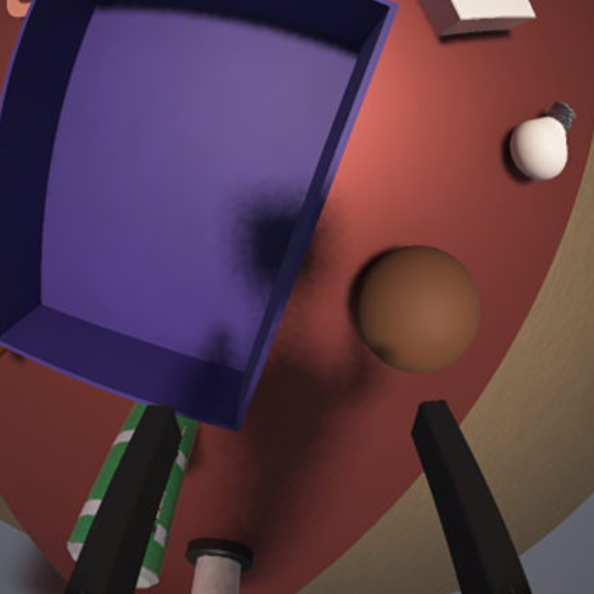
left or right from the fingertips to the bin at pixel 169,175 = left
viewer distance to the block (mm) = 93
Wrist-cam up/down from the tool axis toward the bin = up
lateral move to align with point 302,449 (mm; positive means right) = 9
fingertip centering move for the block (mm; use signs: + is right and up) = (88, 165)
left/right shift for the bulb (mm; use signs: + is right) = 133
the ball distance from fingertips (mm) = 74
